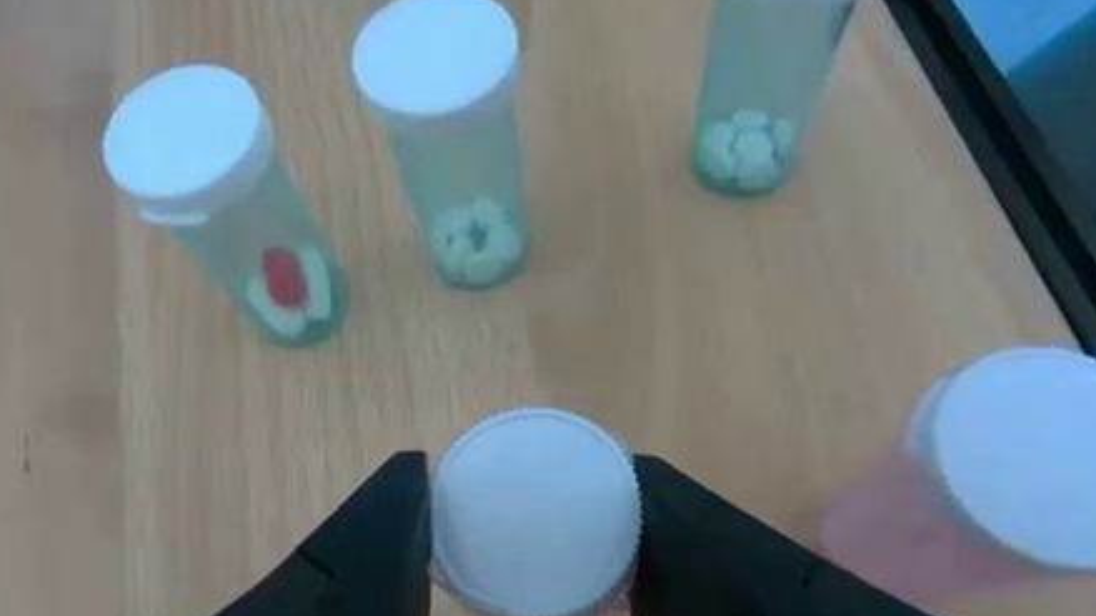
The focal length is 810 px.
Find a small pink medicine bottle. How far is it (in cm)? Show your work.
Position in the image: (1027, 487)
Endpoints: (976, 361), (1020, 582)
Size in pixels = √((1020 - 976)² + (582 - 361)²) = 225 px
True size ≈ 2.6 cm
Depth = focal length · true size / size in pixels = 810 · 2.6 / 225 = 9.4 cm
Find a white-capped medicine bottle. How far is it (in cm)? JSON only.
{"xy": [196, 171], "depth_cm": 12.4}
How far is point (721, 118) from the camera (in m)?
0.166
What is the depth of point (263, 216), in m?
0.137
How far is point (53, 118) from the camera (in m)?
0.283
